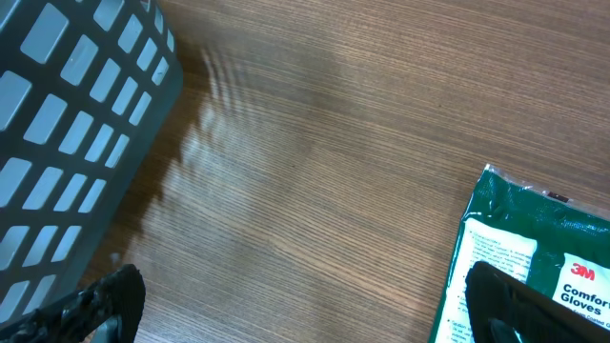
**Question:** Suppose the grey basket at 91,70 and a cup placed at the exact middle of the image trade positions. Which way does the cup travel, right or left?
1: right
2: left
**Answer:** 2: left

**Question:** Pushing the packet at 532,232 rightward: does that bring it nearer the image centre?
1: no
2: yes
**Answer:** 1: no

